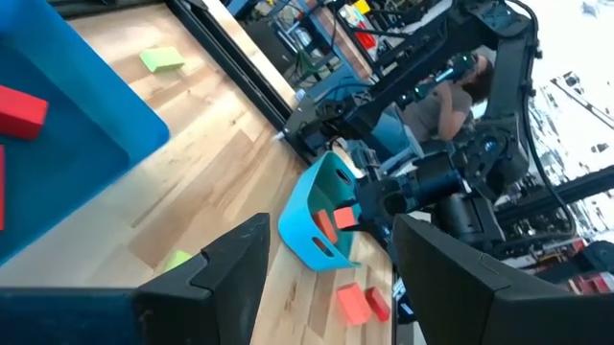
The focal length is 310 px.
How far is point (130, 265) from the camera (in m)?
0.307
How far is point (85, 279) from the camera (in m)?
0.274
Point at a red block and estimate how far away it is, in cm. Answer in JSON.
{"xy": [378, 305], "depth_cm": 59.9}
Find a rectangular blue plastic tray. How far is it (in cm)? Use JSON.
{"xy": [103, 132], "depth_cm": 34.4}
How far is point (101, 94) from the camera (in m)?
0.326
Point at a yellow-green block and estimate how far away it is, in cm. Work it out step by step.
Location: (163, 58)
Edges: (143, 62), (182, 56)
Apparent size = √((182 − 143)² + (62 − 56)²) = 39 px
True size ≈ 6.1 cm
Depth = focal length × true size ÷ apparent size = 310 × 6.1 ÷ 39 = 48.5 cm
